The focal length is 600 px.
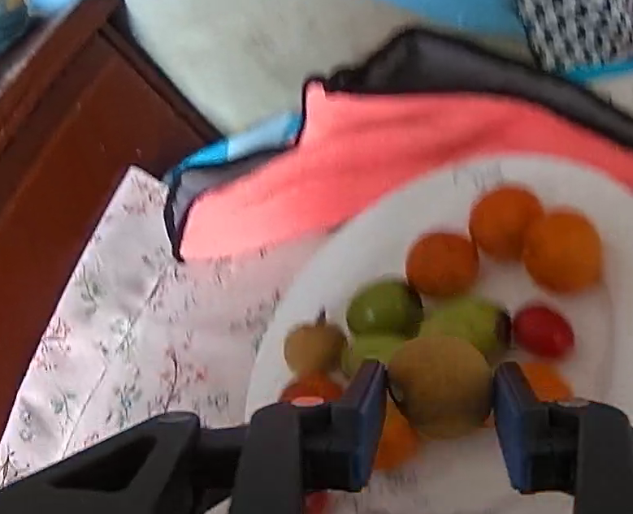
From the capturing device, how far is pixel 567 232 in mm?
211

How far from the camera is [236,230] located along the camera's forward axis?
1.268 ft

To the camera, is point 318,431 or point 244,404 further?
point 244,404

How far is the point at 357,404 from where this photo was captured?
0.105 metres

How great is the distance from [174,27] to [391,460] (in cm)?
38.9

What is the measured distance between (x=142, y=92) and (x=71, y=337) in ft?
0.727

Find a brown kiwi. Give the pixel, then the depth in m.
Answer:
(443,396), 0.133 m

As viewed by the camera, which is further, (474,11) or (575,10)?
(575,10)

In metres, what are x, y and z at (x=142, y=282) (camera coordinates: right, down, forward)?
(-0.137, 0.020, 0.460)

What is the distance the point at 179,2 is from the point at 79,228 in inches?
7.74

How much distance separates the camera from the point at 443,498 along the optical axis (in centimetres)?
21.1

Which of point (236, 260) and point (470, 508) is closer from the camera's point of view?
point (470, 508)

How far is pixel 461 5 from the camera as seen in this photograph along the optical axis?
1.086ft

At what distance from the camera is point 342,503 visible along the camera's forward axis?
233mm

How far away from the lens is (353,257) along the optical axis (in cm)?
31.1

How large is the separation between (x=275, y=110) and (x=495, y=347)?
13.43 inches

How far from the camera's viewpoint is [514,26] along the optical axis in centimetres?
35.2

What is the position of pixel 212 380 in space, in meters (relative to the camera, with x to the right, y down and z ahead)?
(-0.062, 0.071, 0.343)
